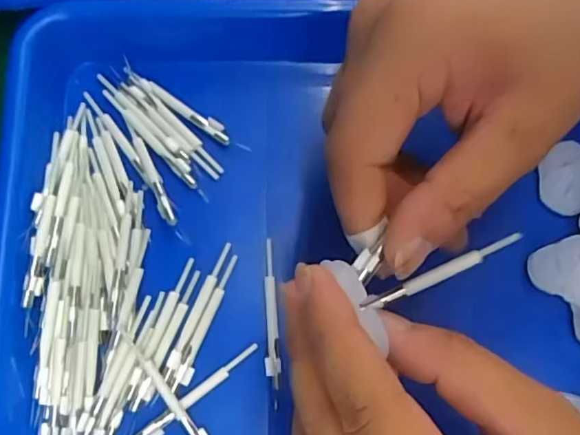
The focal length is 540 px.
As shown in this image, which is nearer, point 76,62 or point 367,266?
point 367,266

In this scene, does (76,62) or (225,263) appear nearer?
(225,263)

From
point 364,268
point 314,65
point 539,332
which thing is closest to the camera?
point 364,268

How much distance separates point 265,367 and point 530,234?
14.4 cm

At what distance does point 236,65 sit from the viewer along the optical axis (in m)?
0.299

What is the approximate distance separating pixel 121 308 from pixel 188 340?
33 mm

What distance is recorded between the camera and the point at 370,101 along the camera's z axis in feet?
0.575

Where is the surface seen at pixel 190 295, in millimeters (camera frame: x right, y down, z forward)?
(-47, 37, 252)

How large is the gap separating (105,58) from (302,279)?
0.193m

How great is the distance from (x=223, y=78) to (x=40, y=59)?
93 mm

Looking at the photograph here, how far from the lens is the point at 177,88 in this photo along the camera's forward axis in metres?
0.291

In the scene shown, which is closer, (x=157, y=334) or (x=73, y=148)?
(x=157, y=334)

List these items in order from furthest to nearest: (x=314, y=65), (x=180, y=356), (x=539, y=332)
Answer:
(x=314, y=65) → (x=539, y=332) → (x=180, y=356)

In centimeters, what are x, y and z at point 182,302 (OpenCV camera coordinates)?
(-5.0, 4.0, 25.0)

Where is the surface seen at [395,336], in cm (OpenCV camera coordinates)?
(3.4, 3.9, 17.2)

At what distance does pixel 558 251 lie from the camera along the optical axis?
0.853ft

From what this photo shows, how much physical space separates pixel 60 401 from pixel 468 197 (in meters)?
0.187

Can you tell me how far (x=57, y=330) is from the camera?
23.2cm

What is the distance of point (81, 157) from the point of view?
10.54 inches

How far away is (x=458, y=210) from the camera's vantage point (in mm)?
180

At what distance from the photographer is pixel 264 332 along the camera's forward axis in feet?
0.817

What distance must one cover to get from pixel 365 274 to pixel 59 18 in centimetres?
20.5

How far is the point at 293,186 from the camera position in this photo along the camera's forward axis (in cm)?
27.9
